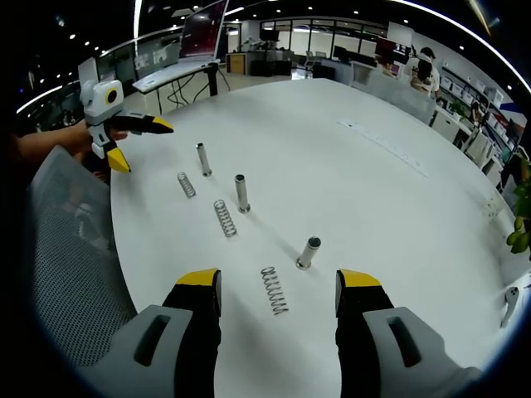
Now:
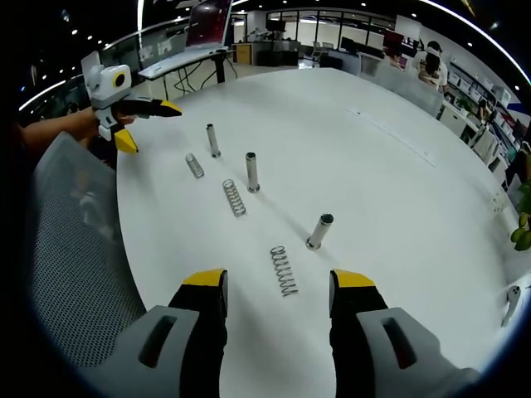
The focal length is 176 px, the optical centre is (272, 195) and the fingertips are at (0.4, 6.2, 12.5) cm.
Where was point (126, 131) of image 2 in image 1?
[118, 150]
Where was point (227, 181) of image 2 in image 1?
[218, 201]
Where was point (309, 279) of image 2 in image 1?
[300, 298]
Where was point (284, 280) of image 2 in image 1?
[275, 299]
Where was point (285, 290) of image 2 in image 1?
[276, 309]
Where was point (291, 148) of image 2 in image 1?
[282, 165]
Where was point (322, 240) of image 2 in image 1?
[311, 260]
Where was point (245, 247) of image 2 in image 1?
[236, 267]
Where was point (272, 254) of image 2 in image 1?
[263, 275]
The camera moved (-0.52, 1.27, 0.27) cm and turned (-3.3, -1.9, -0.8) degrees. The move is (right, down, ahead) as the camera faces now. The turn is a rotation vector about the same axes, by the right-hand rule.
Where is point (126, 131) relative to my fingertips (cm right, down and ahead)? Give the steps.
Same point in image 1: (118, 150)
Lens distortion: too large to triangulate
Depth by eye ≈ 17.1 cm
Right of the camera ≈ -20.4 cm
Down from the camera ≈ -9.0 cm
From the fingertips = (right, down, depth) - fingertips = (-20.4, -9.0, 17.1) - (0.4, 6.2, 12.5) = (-20.8, -15.2, 4.6) cm
Would closing now pinch that exact spot? no
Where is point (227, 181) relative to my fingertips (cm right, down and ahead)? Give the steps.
Same point in image 1: (218, 201)
Lens distortion: small
With the camera's turn undone = (218, 201) rotated by (3.3, 1.9, 0.8) degrees = (224, 190)
Disparity in y = 190 - 181 = 9 px, too small to triangulate
Depth by eye ≈ 22.8 cm
Right of the camera = (x - centre x) × depth / focal length = (227 - 272) × 22.8 / 176 = -5.8 cm
Down from the camera = (y - centre y) × depth / focal length = (181 - 195) × 22.8 / 176 = -1.8 cm
From the fingertips = (right, down, depth) - fingertips = (-5.8, -1.8, 22.8) - (0.4, 6.2, 12.5) = (-6.2, -8.0, 10.3) cm
Would closing now pinch that exact spot? no
